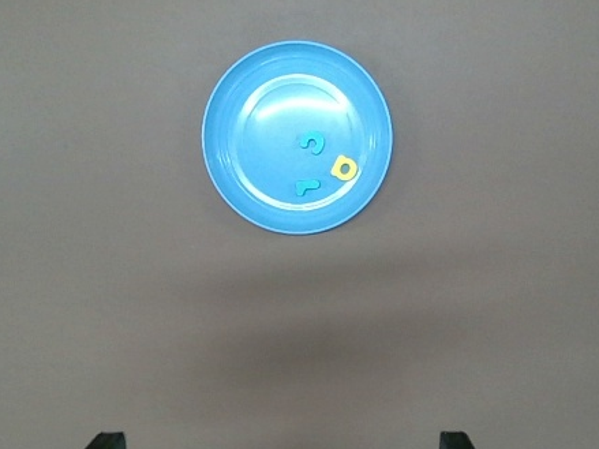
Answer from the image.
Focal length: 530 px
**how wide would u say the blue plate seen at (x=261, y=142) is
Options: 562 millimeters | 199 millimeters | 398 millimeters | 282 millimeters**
199 millimeters

